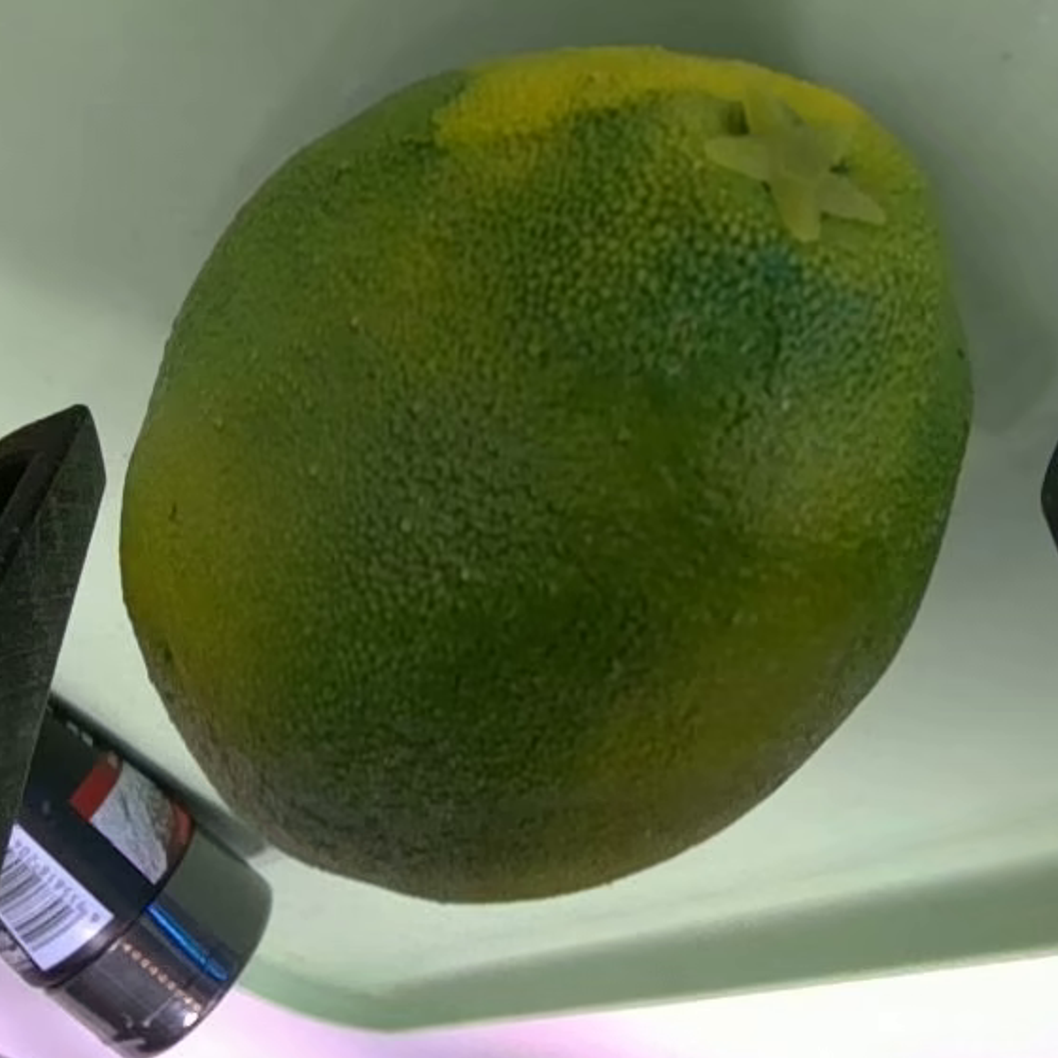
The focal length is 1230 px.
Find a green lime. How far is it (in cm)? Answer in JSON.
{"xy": [552, 473], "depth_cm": 7.0}
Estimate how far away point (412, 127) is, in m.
0.078
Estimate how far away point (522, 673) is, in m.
0.075
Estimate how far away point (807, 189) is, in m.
0.071
